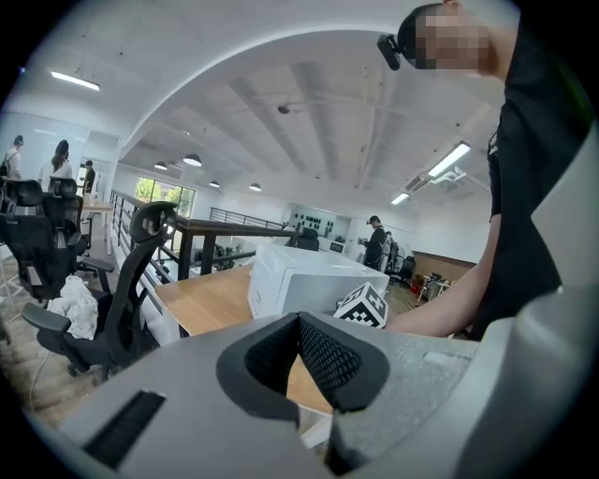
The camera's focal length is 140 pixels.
| further back: the microwave located at column 299, row 281 or the spot at column 186, row 168 | spot at column 186, row 168 |
| camera-to-spot at column 416, row 203 distance (meters) | 4.41 |
| farther target (the spot at column 254, row 120, the spot at column 424, row 241) | spot at column 424, row 241 |
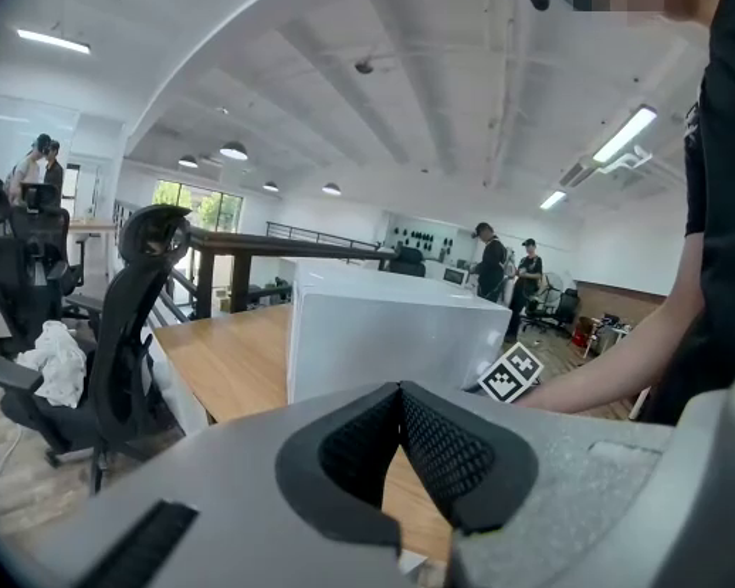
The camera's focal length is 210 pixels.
| further back: the microwave located at column 388, row 333 or the spot at column 301, row 191 | spot at column 301, row 191 |
| camera-to-spot at column 324, row 330 distance (meters) | 0.29 |
| farther target (the spot at column 495, row 375, the spot at column 529, row 210) | spot at column 529, row 210 |
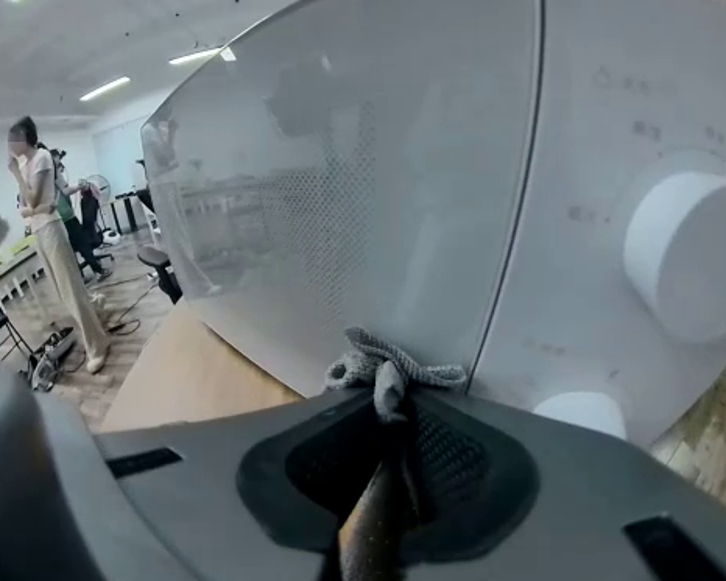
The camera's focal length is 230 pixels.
| further back: the control panel located at column 603, row 170 or the spot at column 440, row 271 | spot at column 440, row 271 |
| camera-to-spot at column 318, row 193 distance (meters) | 0.11 |
| farther target (the spot at column 416, row 234, the spot at column 424, row 88) | spot at column 416, row 234 |
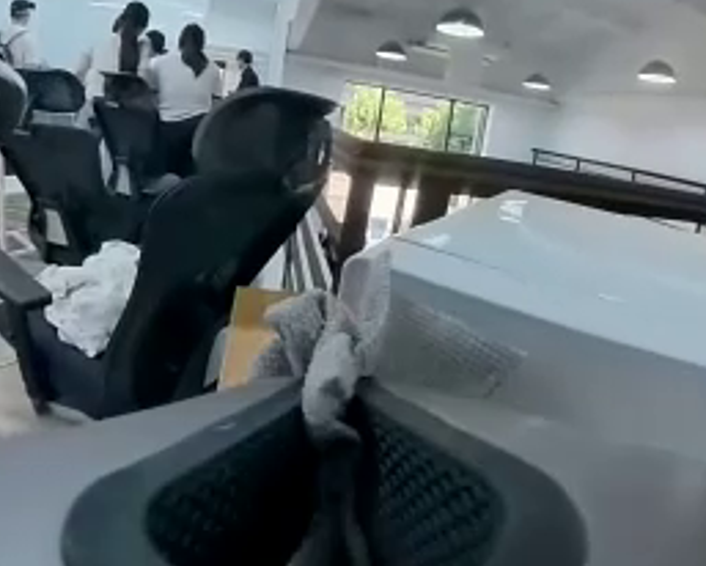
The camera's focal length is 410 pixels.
| further back: the pale cloth located at column 325, row 364 or the spot at column 218, row 212 | spot at column 218, row 212 |
| camera-to-spot at column 243, row 166 distance (meters) | 0.65 |
| farther target (the spot at column 418, row 199, the spot at column 605, row 342) | spot at column 418, row 199 |
